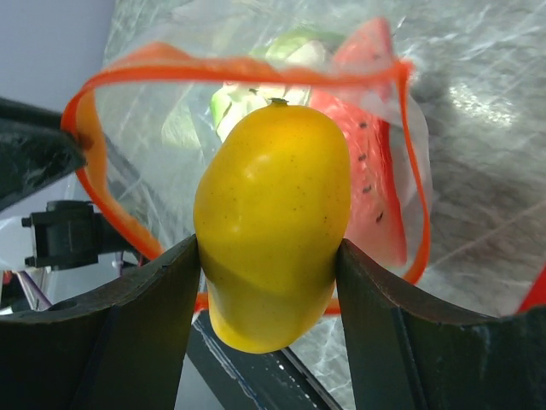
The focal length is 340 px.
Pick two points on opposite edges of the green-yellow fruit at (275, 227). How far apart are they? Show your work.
True size ≈ 5.5 cm
Edges: (194, 211), (339, 241)
Size in the image = sqrt((339 - 194)^2 + (241 - 211)^2) = 148 px
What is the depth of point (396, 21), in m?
0.26
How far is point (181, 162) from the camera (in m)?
0.45
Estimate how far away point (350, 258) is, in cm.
11.9
